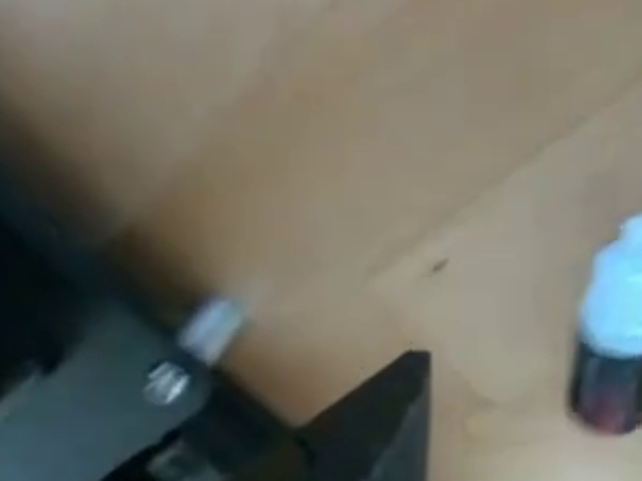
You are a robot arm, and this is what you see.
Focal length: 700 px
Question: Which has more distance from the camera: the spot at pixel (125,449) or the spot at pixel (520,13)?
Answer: The spot at pixel (125,449).

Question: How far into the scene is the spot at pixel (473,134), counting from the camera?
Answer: 13.2 centimetres.

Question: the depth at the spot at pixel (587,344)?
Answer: 13.5 centimetres.

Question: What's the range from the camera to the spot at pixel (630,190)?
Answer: 12.6 centimetres.

